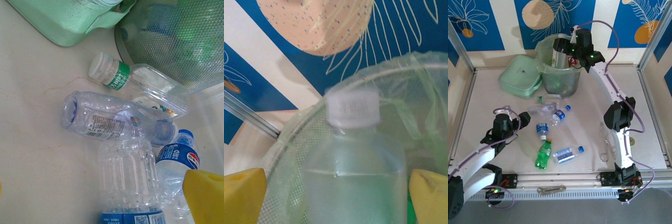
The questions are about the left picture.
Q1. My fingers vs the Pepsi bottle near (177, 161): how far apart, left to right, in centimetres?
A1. Estimate: 11.3 cm to the right.

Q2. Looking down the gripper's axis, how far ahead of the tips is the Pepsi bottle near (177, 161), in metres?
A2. About 0.116 m, forward only.

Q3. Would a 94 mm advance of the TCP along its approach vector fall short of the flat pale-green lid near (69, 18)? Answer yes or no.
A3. Yes

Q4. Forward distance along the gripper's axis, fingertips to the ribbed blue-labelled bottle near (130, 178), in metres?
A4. About 0.065 m.

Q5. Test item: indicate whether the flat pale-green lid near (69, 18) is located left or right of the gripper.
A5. Left!

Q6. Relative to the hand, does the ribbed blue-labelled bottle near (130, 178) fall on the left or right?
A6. That's right.

